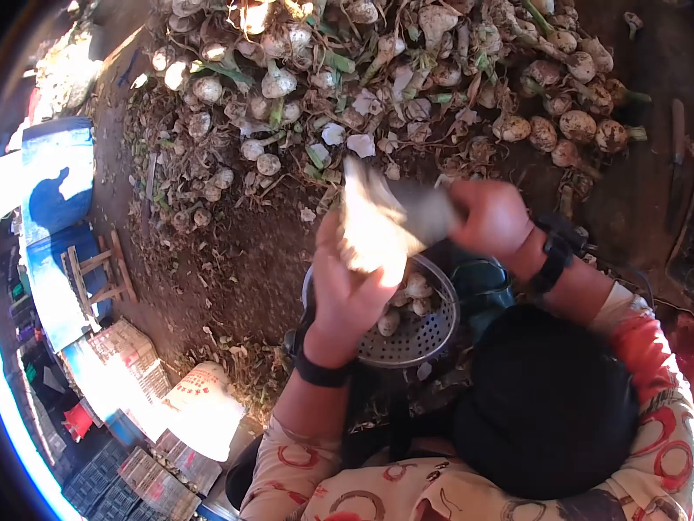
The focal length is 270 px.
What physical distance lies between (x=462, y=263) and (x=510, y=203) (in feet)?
0.66

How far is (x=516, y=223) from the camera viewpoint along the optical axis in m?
0.23

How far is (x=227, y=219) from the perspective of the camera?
557mm

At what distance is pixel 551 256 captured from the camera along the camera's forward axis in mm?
208

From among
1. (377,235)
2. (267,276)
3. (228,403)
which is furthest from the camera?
(228,403)

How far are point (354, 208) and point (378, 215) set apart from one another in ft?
0.06

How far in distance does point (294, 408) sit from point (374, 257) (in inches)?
7.20

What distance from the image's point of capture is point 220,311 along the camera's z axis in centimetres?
68.3

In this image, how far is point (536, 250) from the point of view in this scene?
8.54 inches

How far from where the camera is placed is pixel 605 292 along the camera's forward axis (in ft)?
0.57

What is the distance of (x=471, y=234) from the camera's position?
0.24 metres

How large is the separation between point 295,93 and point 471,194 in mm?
322

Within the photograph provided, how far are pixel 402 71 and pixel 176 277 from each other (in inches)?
31.66

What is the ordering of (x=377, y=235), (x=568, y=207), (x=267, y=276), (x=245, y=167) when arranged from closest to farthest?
(x=377, y=235)
(x=568, y=207)
(x=245, y=167)
(x=267, y=276)

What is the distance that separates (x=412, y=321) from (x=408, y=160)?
0.31 metres

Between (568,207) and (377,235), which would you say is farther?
(568,207)

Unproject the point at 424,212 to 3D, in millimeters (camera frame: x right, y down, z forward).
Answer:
(67, -43, 224)

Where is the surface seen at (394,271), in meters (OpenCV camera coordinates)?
(0.034, 0.008, 0.193)

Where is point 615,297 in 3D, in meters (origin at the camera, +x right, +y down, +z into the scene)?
(0.267, 0.037, 0.164)

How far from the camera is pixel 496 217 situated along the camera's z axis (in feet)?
0.74

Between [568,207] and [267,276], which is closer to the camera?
[568,207]

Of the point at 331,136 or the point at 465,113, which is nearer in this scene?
the point at 465,113

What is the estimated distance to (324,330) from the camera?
226 mm
